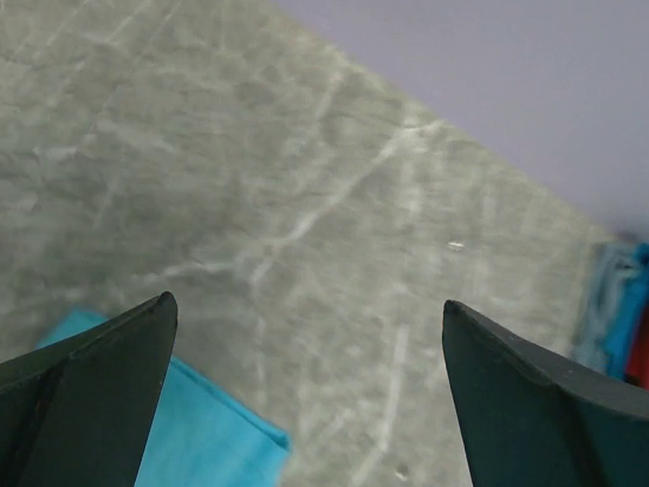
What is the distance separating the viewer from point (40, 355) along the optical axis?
0.095 meters

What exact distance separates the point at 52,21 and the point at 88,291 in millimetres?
123

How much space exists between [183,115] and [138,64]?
3.2 centimetres

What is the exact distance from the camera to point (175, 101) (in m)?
0.242

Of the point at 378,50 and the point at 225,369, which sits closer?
the point at 225,369

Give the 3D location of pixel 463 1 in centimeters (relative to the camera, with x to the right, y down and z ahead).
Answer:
(7.2, -12.4, 23.8)

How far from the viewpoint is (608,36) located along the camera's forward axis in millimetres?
234

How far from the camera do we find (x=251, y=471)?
0.286 metres

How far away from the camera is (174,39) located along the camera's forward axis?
0.784ft

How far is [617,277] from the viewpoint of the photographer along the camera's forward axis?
548 millimetres

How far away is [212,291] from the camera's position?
10.34 inches

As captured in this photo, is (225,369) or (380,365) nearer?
(225,369)

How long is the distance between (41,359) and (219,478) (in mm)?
215

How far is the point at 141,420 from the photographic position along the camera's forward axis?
122 mm

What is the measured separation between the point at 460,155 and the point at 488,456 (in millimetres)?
321

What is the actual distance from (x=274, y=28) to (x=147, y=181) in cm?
11.9

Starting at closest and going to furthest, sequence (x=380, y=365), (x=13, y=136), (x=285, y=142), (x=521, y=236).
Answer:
(x=13, y=136)
(x=285, y=142)
(x=380, y=365)
(x=521, y=236)

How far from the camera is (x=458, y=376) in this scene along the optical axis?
13.0 centimetres

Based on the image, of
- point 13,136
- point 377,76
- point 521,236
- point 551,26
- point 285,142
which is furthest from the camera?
point 521,236

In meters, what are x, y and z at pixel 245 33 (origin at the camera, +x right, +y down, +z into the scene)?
(-0.045, -0.118, 0.263)

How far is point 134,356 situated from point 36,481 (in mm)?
41

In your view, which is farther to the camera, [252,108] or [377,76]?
[377,76]

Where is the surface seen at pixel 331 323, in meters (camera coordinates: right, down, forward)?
(0.005, 0.055, 0.319)
